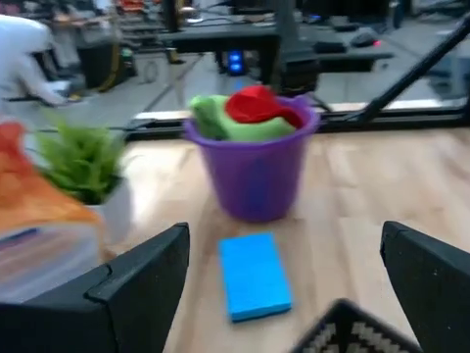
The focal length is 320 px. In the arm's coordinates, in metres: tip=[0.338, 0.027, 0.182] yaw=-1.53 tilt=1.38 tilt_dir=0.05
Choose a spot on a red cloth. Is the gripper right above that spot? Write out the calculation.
Red cloth: at (256, 101)
Where the gripper would land: below the image
Error right in the image ~ -0.016 m
Error up in the image ~ 0.296 m
Image right, in the arm's axes = (cos(yaw), sin(yaw)) = (cos(-1.53), sin(-1.53)) = (0.041, -0.999)
Image up, in the arm's axes = (-sin(yaw), cos(yaw)) = (0.999, 0.041)
Move = error right * image right + error up * image up = -0.016 * (0.041, -0.999) + 0.296 * (0.999, 0.041) = (0.295, 0.028) m
New position = tip + move = (0.338, 0.027) + (0.295, 0.028) = (0.633, 0.055) m
Distance to move = sqrt(0.295**2 + 0.028**2) = 0.296 m
Lined up (within 0.02 m)? 0.296 >= 0.02, so no
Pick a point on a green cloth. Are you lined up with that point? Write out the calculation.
Green cloth: at (209, 116)
Where the gripper would land: below the image
Error right in the image ~ -0.075 m
Error up in the image ~ 0.291 m
Image right, in the arm's axes = (cos(yaw), sin(yaw)) = (cos(-1.53), sin(-1.53)) = (0.041, -0.999)
Image up, in the arm's axes = (-sin(yaw), cos(yaw)) = (0.999, 0.041)
Move = error right * image right + error up * image up = -0.075 * (0.041, -0.999) + 0.291 * (0.999, 0.041) = (0.288, 0.087) m
New position = tip + move = (0.338, 0.027) + (0.288, 0.087) = (0.626, 0.114) m
Distance to move = sqrt(0.288**2 + 0.087**2) = 0.301 m
Lined up (within 0.02 m)? 0.301 >= 0.02, so no
